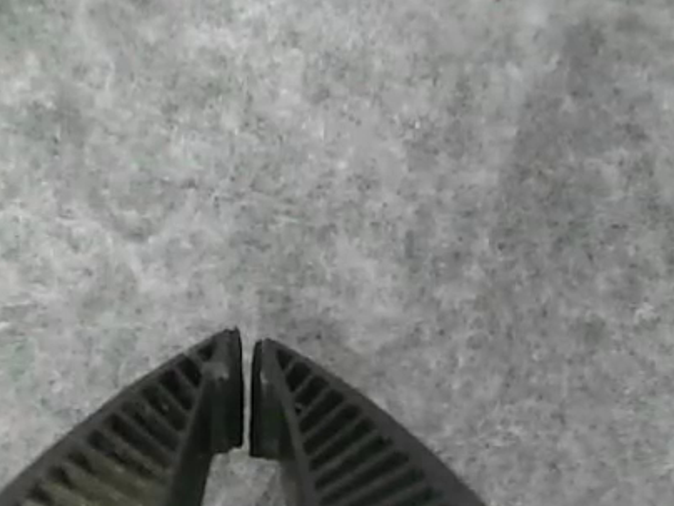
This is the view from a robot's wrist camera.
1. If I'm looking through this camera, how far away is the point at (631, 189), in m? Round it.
0.16 metres.
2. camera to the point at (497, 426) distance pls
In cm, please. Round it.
15 centimetres.
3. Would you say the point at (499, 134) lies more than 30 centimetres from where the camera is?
Nope.
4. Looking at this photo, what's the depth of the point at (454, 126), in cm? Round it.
15 centimetres.
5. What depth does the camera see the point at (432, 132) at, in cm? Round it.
15 centimetres.
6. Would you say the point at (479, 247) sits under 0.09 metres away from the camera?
Nope.
